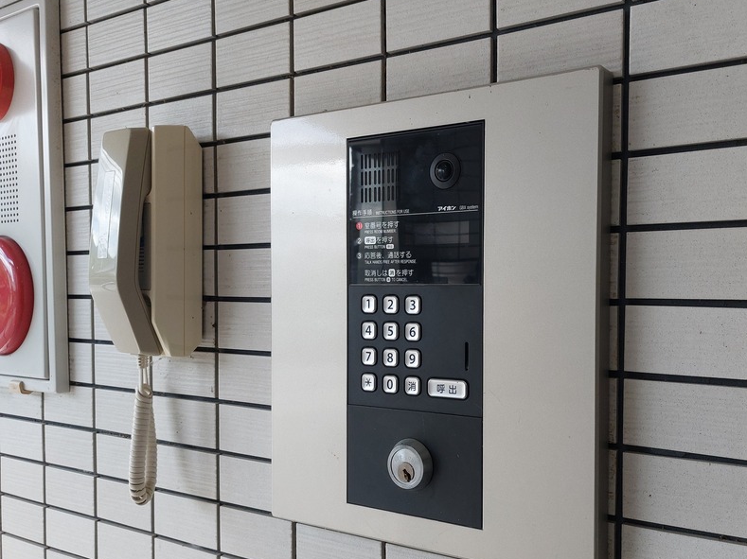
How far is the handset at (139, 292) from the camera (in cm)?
60.4
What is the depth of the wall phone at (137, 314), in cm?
60.4
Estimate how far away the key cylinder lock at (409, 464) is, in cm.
48.3
